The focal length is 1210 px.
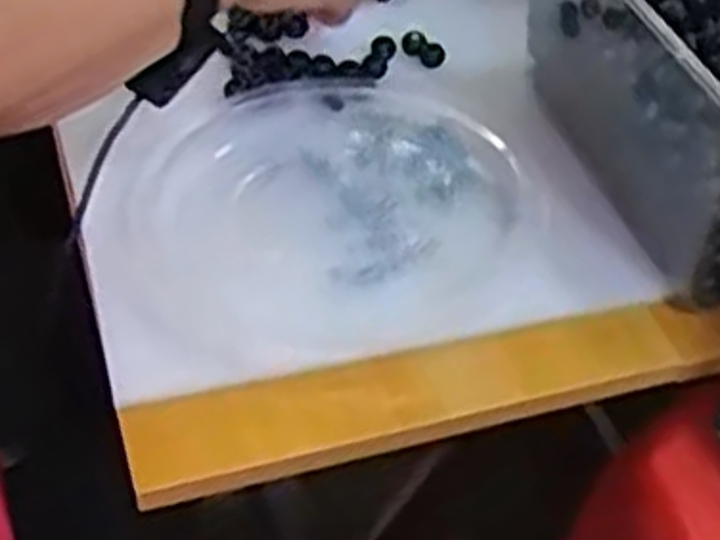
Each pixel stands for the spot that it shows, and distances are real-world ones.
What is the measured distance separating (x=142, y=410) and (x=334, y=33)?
334 millimetres

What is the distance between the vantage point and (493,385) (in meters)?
0.638

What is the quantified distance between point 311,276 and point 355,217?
62 mm

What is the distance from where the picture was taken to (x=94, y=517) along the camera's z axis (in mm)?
859

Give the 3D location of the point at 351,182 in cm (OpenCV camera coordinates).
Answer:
(-0.5, -5.2, 73.6)

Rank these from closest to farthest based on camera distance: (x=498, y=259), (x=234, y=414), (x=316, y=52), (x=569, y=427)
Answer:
(x=234, y=414) → (x=498, y=259) → (x=316, y=52) → (x=569, y=427)

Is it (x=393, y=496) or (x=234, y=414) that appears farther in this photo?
(x=393, y=496)

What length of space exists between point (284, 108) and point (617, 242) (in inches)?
9.03

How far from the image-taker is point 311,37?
2.733 ft

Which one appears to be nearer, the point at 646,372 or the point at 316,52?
the point at 646,372

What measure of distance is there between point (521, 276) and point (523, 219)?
0.114 feet

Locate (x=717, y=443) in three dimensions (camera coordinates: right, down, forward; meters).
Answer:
(0.191, 0.092, 0.633)

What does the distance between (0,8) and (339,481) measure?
453 mm

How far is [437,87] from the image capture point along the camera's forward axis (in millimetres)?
840

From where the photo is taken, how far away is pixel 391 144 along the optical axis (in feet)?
2.514

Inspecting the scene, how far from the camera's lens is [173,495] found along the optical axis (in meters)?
0.592

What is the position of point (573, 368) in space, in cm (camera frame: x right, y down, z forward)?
(11.7, 5.4, 65.5)

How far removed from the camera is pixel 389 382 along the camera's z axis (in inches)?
24.84

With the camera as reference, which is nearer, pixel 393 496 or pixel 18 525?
pixel 18 525

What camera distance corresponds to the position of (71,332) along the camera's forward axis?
2.466ft

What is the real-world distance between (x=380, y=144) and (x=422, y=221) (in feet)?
0.245

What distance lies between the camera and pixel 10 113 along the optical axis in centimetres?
64.8

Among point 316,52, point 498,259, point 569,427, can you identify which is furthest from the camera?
point 569,427
